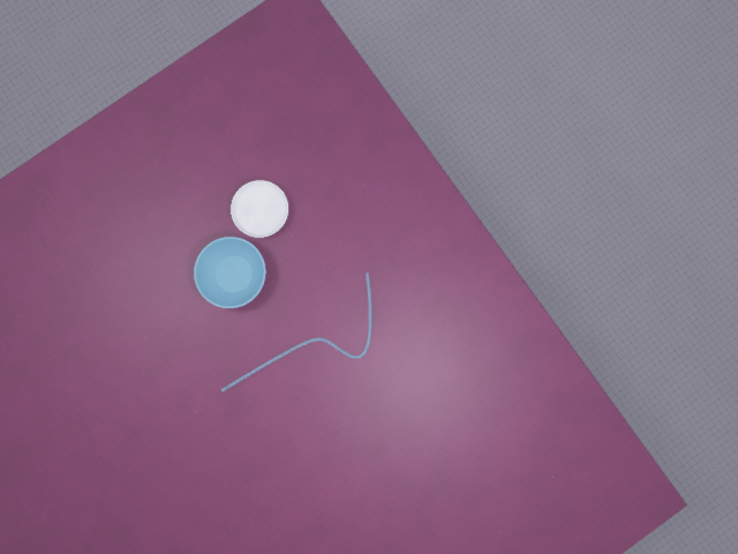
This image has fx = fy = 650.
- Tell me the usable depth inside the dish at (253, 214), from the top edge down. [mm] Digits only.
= 13
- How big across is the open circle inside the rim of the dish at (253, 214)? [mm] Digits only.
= 97
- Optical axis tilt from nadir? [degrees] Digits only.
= 5
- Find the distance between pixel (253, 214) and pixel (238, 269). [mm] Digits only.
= 100
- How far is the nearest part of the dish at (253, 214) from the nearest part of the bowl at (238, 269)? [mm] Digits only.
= 18
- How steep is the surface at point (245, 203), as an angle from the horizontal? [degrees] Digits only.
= 1
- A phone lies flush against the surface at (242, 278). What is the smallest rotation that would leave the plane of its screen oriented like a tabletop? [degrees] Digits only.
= 0
